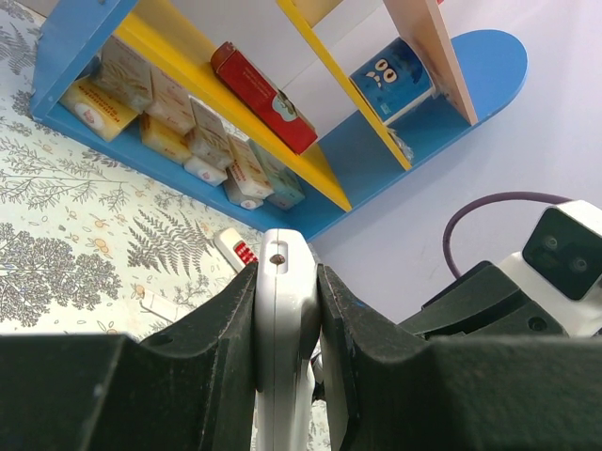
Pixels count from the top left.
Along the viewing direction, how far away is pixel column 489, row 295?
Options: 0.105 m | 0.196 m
0.196 m
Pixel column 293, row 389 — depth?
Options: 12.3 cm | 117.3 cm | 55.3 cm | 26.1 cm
12.3 cm
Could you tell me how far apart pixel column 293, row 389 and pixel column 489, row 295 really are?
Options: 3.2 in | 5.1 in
5.1 in
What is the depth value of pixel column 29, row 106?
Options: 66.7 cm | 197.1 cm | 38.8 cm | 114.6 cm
38.8 cm
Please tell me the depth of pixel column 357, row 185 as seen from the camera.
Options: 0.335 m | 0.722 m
0.722 m
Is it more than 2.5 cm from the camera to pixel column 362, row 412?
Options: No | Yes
Yes
